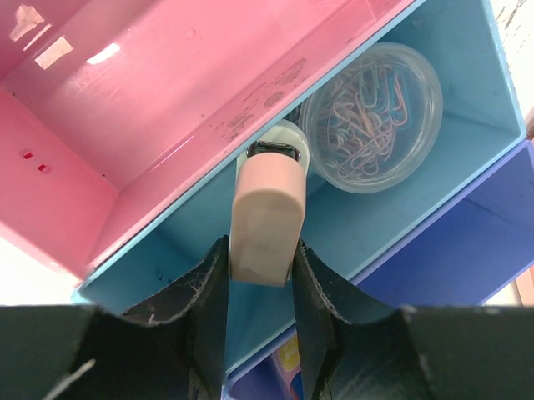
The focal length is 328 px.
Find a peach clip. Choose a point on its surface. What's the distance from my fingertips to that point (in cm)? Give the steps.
Where the fingertips would meet: at (261, 246), depth ≈ 14.9 cm
Peach clip: at (265, 226), depth ≈ 11.5 cm
Ahead = object depth - fingertip depth = 11.5 - 14.9 = -3.4 cm
Right of the fingertips ≈ 0.2 cm
Down from the fingertips ≈ -1.2 cm
Total distance = √(ahead² + right² + down²) = √((-3.4)² + 0.2² + (-1.2)²) = 3.6 cm
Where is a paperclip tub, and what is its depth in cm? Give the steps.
Location: (371, 117)
Edge pixels: (316, 170), (435, 74)
Span in the image = √((435 - 316)² + (170 - 74)²) = 153 px
Physical span ≈ 6.3 cm
Depth = focal length × physical span / span in the image = 328 × 6.3 / 153 = 13.5 cm
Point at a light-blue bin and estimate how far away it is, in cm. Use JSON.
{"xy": [467, 142], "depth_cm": 14.4}
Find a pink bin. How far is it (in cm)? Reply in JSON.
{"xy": [168, 109], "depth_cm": 16.0}
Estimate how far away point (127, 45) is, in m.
0.14
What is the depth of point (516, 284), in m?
0.26
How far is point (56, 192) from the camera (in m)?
0.12
